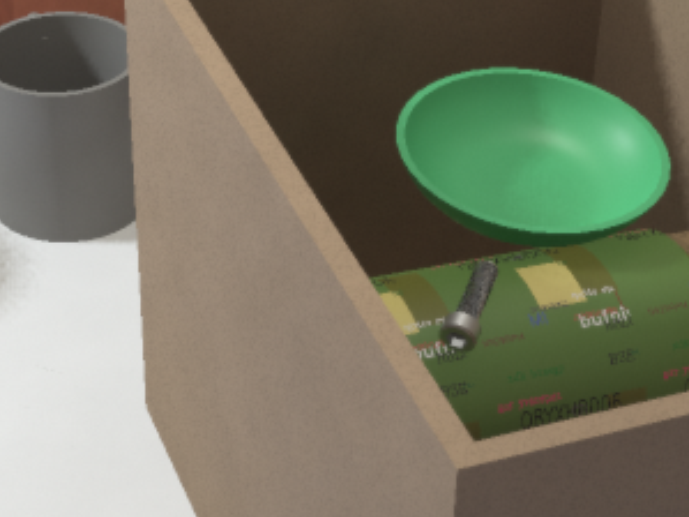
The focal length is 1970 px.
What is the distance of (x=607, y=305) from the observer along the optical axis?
2.121ft

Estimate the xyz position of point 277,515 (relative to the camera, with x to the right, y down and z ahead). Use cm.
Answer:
(-2.2, 8.6, 65.2)

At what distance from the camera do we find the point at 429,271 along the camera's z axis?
0.657m

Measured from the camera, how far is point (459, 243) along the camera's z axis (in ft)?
2.728

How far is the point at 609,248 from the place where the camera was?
66.9 cm

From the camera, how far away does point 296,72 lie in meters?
0.753

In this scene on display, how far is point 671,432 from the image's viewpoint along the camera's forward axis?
1.628ft

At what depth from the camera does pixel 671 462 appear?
1.650 feet

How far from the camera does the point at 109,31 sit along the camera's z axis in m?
0.937

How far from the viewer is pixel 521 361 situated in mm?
631
